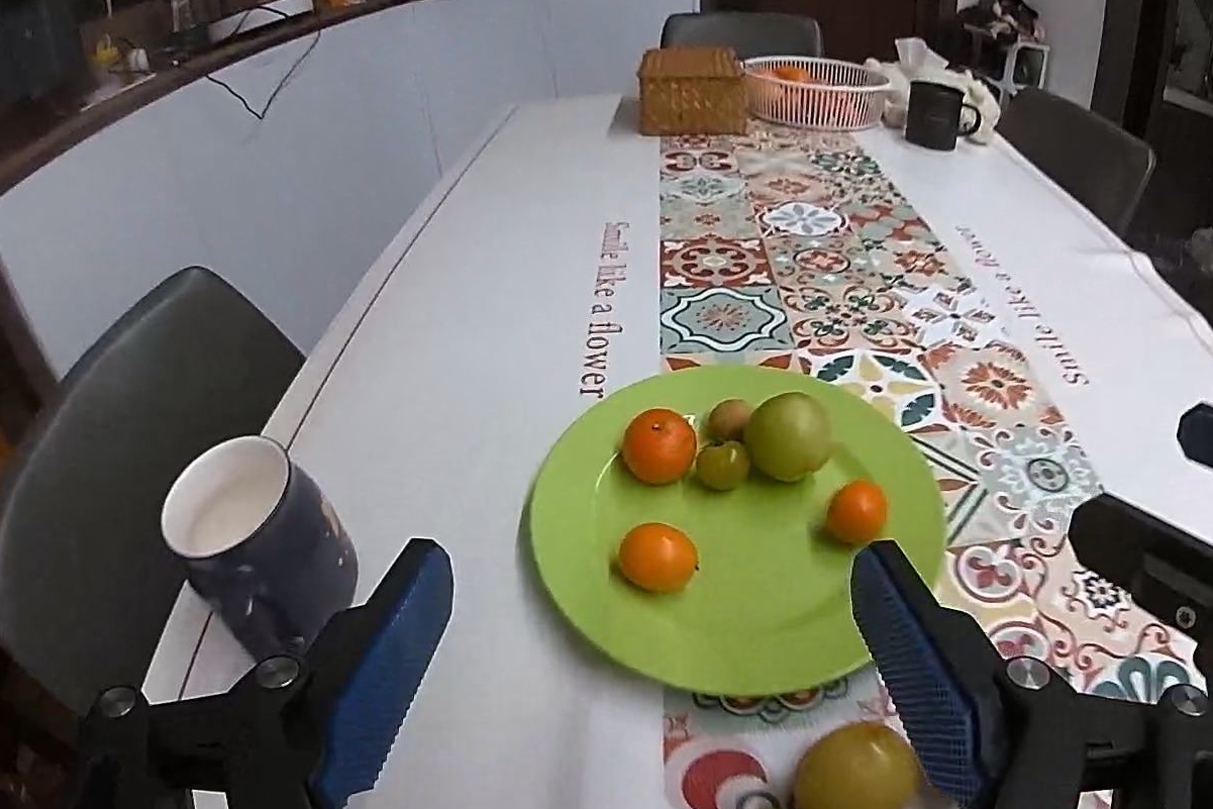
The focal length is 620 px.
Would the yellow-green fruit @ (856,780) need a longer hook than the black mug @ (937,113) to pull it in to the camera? no
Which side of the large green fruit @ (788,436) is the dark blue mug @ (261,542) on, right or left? left
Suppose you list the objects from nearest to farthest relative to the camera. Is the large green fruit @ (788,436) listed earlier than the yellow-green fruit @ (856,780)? no
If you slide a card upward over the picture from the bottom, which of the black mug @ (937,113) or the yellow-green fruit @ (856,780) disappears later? the black mug
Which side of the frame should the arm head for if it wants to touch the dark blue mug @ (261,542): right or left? left
